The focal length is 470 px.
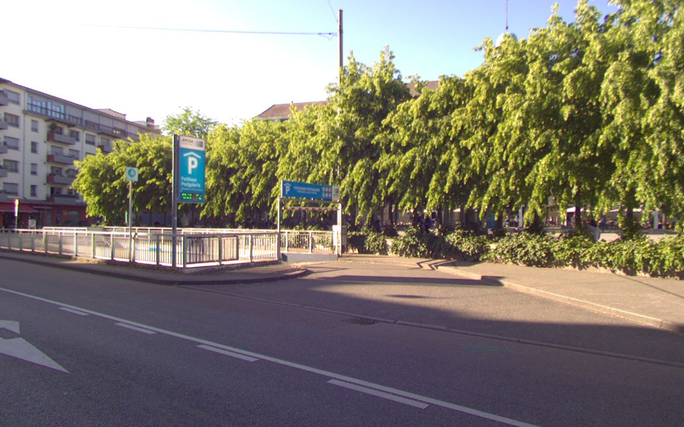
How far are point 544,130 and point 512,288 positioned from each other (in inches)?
209

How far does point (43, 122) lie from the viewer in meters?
59.9

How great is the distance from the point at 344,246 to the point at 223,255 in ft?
26.6

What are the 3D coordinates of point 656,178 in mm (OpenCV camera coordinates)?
(7369, -817, 11925)

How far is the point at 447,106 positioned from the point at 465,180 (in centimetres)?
320

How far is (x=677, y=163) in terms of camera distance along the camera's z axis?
13947mm

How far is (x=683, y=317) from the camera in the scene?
26.0 ft

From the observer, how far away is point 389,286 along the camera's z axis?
1184 cm

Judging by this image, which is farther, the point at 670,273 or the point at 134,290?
the point at 670,273

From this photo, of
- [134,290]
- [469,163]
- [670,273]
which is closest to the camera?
[134,290]

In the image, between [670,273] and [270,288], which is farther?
[670,273]

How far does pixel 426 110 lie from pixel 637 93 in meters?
7.06

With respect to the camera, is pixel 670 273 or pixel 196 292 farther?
pixel 670 273

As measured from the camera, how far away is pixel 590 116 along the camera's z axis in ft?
43.8

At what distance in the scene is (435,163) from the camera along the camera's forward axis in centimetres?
1720

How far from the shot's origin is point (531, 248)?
14.9 metres

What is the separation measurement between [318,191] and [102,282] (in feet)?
28.3

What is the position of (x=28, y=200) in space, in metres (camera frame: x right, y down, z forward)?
(-40.66, -1.67, 57.52)

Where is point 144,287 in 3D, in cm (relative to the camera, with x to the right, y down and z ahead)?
(-494, 180, 1142)

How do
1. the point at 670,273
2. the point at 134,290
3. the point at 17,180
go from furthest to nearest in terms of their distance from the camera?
1. the point at 17,180
2. the point at 670,273
3. the point at 134,290

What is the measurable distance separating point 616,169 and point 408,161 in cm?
636

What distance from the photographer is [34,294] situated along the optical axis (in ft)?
30.9

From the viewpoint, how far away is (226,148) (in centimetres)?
2733
